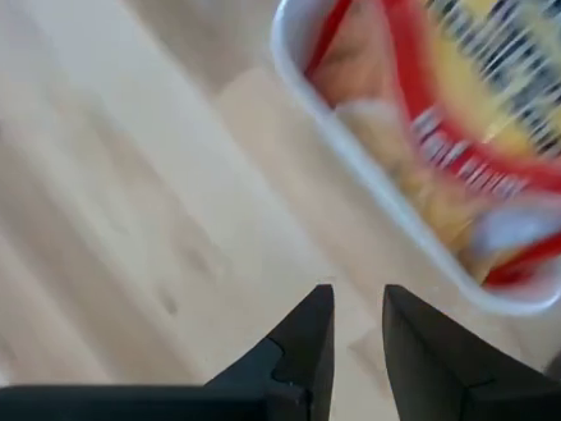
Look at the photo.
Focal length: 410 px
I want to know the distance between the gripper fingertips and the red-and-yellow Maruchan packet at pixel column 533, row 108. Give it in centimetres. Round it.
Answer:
7
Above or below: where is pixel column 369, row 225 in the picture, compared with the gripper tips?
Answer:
above
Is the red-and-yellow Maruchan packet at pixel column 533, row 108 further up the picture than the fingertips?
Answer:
yes
